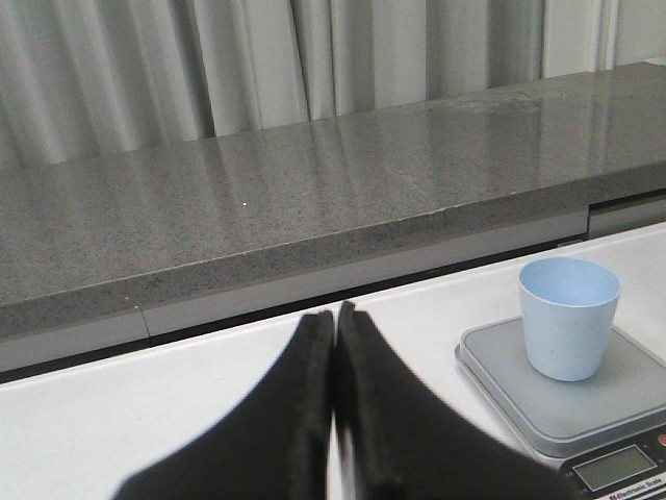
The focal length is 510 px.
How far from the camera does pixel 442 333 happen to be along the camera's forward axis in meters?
0.560

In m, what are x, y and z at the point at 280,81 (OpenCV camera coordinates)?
(-0.118, -0.319, 1.126)

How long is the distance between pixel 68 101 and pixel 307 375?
3.741 ft

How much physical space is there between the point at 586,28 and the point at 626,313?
93.9 centimetres

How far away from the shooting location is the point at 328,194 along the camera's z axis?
717 mm

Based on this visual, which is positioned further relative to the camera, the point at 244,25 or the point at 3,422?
the point at 244,25

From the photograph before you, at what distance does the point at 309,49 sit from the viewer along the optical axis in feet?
3.678

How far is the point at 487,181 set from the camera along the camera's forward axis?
0.690 m

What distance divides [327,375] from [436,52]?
4.124 ft

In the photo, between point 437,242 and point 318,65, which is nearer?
point 437,242

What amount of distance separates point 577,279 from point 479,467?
414mm

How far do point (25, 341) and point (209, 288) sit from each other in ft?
0.672

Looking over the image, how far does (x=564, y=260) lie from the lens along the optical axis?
1.427ft

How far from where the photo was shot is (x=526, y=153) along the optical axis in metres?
0.773

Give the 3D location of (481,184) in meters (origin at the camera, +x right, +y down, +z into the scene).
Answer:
(0.196, -0.056, 0.681)

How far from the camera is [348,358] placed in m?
0.097

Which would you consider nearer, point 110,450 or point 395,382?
point 395,382

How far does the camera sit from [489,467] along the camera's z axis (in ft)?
0.202

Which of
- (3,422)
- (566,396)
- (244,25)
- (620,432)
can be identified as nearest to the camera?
(620,432)

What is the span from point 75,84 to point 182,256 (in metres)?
0.672

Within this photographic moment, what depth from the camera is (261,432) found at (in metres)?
0.069

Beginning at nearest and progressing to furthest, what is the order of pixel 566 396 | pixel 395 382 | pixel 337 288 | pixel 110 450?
pixel 395 382
pixel 566 396
pixel 110 450
pixel 337 288

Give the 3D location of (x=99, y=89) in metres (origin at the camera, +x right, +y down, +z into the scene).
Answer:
(-0.479, -0.281, 1.051)
